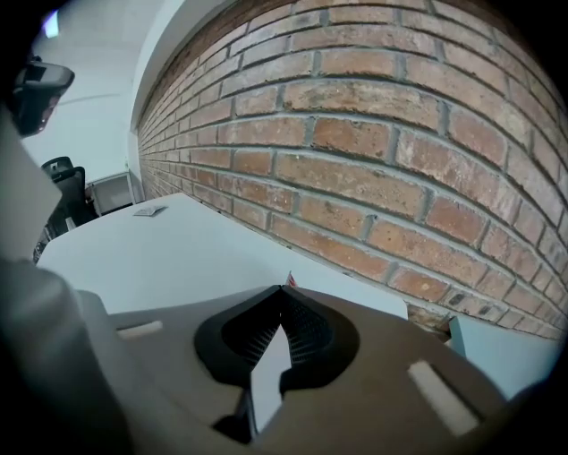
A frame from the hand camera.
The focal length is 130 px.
From this vantage point, how far off is point (375, 202)? A rough figure will do. Answer: 16 cm, roughly.
Work out how far point (224, 267) is from the camera's viewpoint. A rough figure will do. Answer: Maybe 22 cm.
What's the distance from my viewpoint to point (402, 269)? A rough figure will do. Answer: Somewhere near 17 cm.
how far away is point (330, 276) from the camera in this shot
A rough figure will do. Answer: Looks like 23 cm.
